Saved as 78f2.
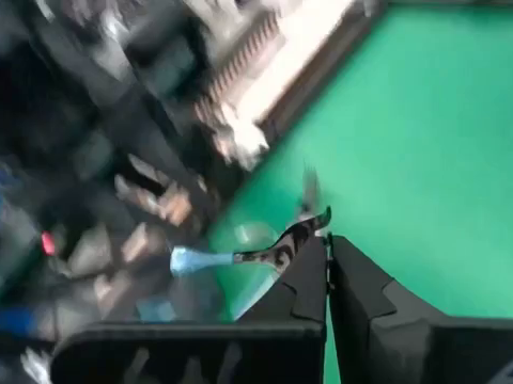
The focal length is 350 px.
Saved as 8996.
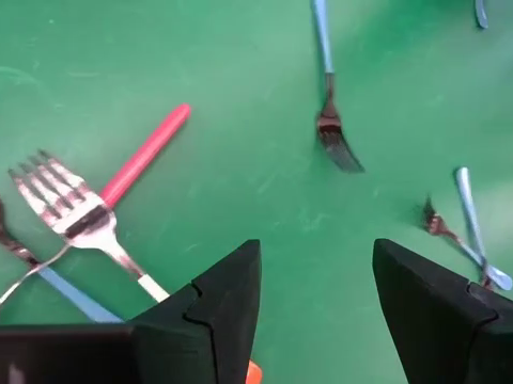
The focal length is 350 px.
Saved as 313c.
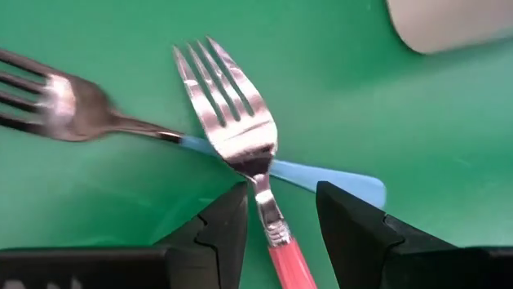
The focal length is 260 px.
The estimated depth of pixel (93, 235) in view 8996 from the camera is 200 mm.
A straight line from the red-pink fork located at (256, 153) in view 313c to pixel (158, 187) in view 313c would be 44 mm long.
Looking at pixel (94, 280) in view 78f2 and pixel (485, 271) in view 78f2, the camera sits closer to pixel (485, 271) in view 78f2.
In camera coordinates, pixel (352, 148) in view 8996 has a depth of 295 mm.
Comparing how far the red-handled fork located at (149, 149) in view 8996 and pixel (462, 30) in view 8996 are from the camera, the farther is pixel (462, 30) in view 8996.
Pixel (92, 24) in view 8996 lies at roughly 224 mm from the camera.
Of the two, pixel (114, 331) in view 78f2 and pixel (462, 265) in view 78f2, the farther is pixel (462, 265) in view 78f2.
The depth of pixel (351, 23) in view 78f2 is 555 mm.
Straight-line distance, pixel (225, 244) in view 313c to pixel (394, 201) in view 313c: 120 mm.
